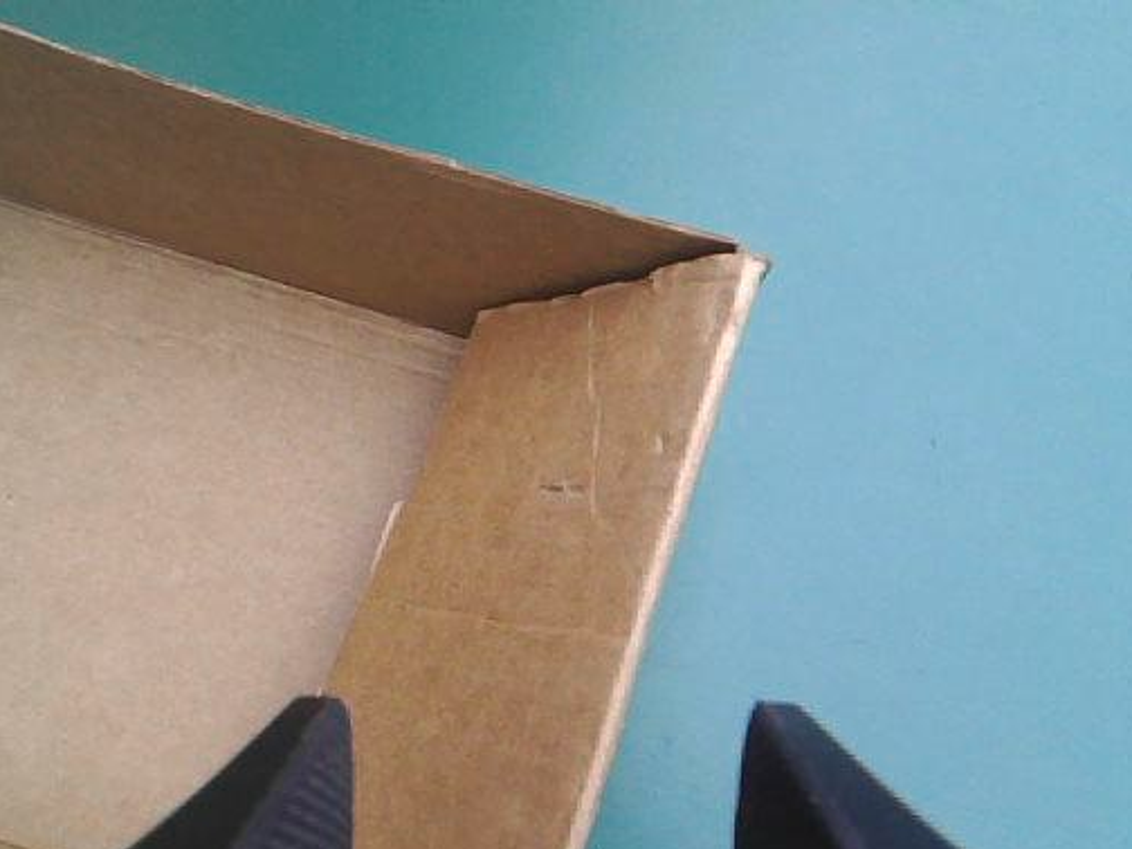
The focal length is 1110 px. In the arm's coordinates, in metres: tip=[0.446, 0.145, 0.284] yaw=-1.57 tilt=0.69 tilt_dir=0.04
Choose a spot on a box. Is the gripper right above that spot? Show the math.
Box: at (227, 409)
Spot straight below the gripper: (551, 815)
Gap right in the image ≈ -0.100 m
Gap up in the image ≈ 0.121 m
Image right, in the arm's axes = (cos(yaw), sin(yaw)) = (cos(-1.57), sin(-1.57)) = (0.001, -1.000)
Image up, in the arm's axes = (-sin(yaw), cos(yaw)) = (1.000, 0.001)
Move = gap right * image right + gap up * image up = -0.100 * (0.001, -1.000) + 0.121 * (1.000, 0.001) = (0.121, 0.100) m
Goal = tip + move = (0.446, 0.145) + (0.121, 0.100) = (0.567, 0.245) m
Length of the move = sqrt(0.121^2 + 0.100^2) = 0.157 m
Lined up (within 0.02 m)? 0.157 >= 0.02, so no
